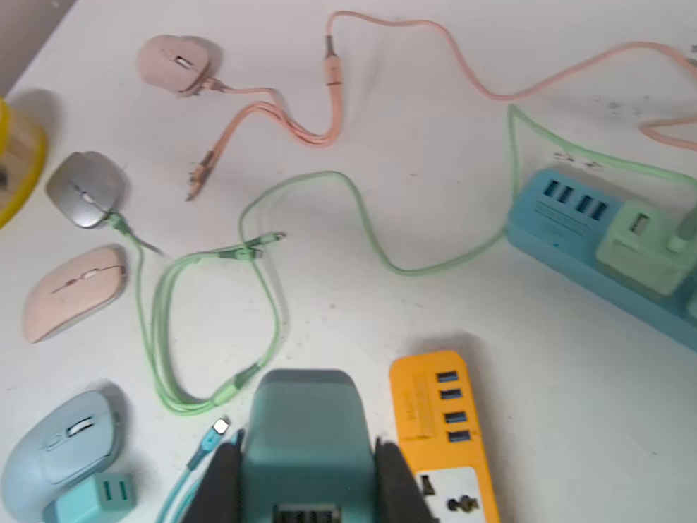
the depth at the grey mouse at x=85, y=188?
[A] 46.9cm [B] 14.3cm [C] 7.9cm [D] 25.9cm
[A]
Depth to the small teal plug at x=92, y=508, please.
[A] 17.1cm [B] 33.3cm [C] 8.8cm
[B]
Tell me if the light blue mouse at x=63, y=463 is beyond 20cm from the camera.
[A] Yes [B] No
[A]
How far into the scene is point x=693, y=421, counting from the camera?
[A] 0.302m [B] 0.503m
[A]
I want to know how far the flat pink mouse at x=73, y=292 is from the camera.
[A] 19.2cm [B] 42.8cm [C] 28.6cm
[B]
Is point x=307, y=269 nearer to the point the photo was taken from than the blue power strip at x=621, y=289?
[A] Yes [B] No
[B]
